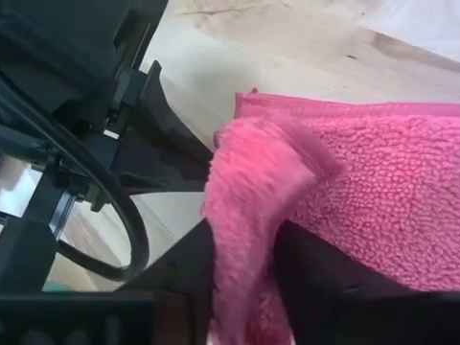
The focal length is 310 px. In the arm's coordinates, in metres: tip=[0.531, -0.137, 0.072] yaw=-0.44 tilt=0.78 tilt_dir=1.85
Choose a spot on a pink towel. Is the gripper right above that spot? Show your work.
Pink towel: at (414, 210)
Where the gripper would land: (243, 227)
Gap right in the image ≈ 0.052 m
Gap up in the image ≈ 0.008 m
Image right, in the arm's axes = (cos(yaw), sin(yaw)) = (cos(-0.44), sin(-0.44)) = (0.905, -0.426)
Image up, in the arm's axes = (-sin(yaw), cos(yaw)) = (0.426, 0.905)
Move = gap right × image right + gap up × image up = 0.052 × (0.905, -0.426) + 0.008 × (0.426, 0.905) = (0.050, -0.015) m
Goal = tip + move = (0.531, -0.137) + (0.050, -0.015) = (0.581, -0.152) m
Length of the move = √(0.050² + (-0.015)²) = 0.052 m
Lined up (within 0.02 m)? 0.052 ≥ 0.02, so no
